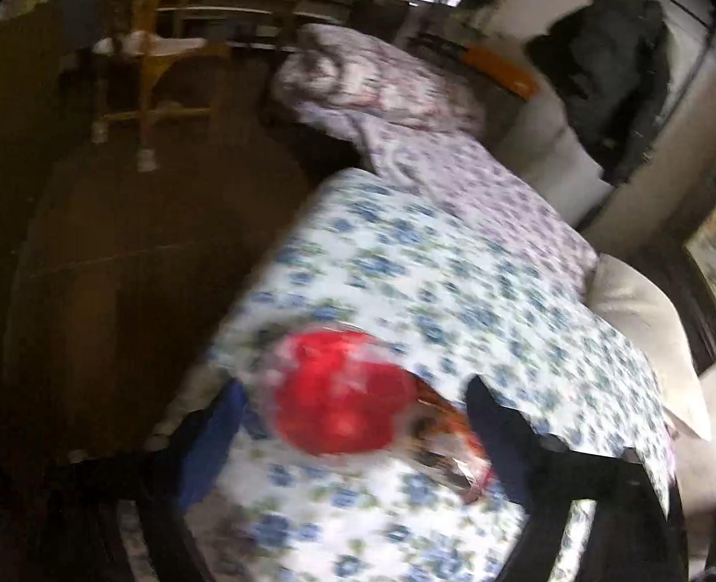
Judging by depth only, is the point at [522, 270] nearer to the viewer than the point at [386, 408]? no
Who's closer to the camera, the point at [237, 321] or the point at [227, 272]? the point at [237, 321]
Need depth of the point at [416, 50] from the camera. 1477 mm
From the camera, how far is the point at [578, 265]? 819 mm
What's the z-distance of the point at [185, 298] from the camera? 673 mm
